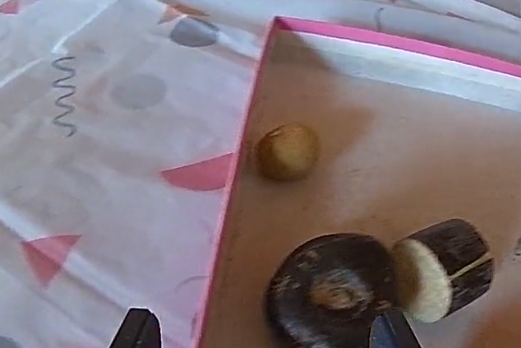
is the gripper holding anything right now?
it doesn't look like it's holding anything, since its fingers are spread apart with nothing gripped between them.
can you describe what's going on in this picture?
a shallow box with a pink edge sits on a white cloth printed with pink and grey shapes. inside it are a small tan round thing, a dark brown round thing with a lighter patch in the middle, and a dark chunky piece with a pale cut face. two dark gripper tips poke in at the bottom.
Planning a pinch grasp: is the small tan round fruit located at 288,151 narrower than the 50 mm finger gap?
Yes.
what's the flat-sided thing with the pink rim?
a shallow box or tray
